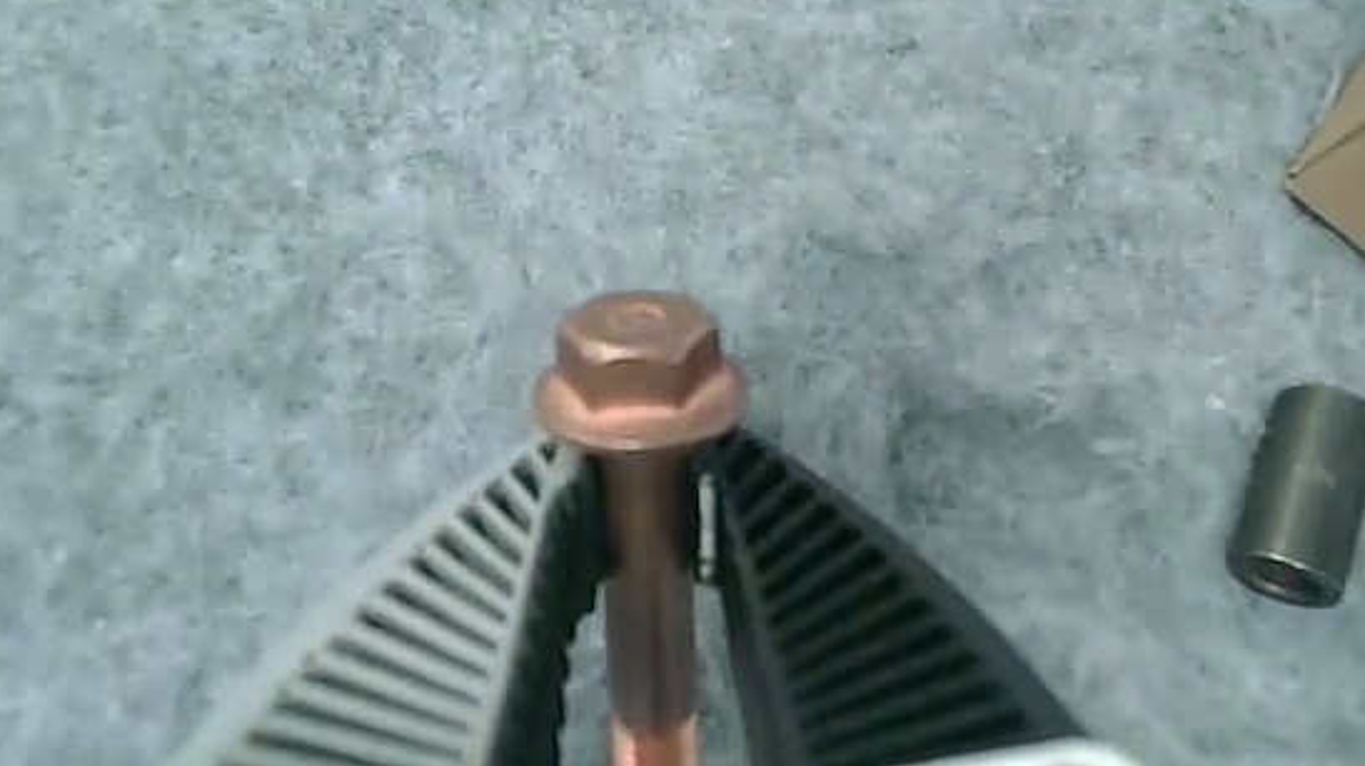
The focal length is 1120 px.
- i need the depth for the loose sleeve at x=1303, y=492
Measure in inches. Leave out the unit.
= 7.4
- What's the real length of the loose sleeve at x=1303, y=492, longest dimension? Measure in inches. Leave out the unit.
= 1.5
